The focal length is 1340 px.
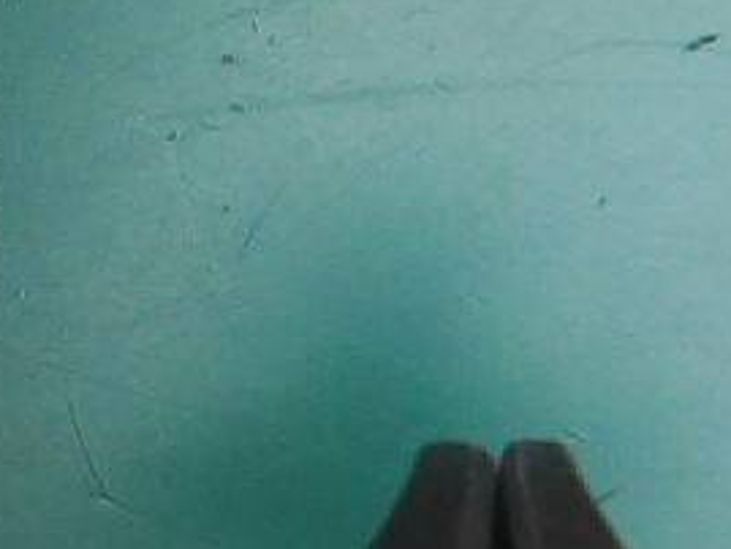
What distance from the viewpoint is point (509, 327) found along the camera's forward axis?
229 millimetres

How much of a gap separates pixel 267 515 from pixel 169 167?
0.060 metres

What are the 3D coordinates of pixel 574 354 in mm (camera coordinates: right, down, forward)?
(36, 14, 229)

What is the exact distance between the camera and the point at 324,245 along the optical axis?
0.229 meters

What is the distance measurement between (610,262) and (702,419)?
31mm

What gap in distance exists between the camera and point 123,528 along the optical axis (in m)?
0.230

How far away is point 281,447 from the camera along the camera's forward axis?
0.752 feet

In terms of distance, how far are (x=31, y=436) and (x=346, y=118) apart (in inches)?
2.90

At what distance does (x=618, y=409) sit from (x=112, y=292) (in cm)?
8.7

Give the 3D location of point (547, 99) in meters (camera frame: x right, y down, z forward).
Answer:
(0.031, -0.030, 0.228)

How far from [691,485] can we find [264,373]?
7.5 cm

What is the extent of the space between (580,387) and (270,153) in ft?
0.217

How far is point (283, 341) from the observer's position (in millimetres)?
229

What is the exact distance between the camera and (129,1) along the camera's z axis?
0.749ft

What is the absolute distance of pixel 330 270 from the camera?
0.751 feet

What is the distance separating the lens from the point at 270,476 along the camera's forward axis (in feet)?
0.753

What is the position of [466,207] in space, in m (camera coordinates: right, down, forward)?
(0.017, -0.011, 0.229)

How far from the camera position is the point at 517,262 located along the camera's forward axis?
0.750ft
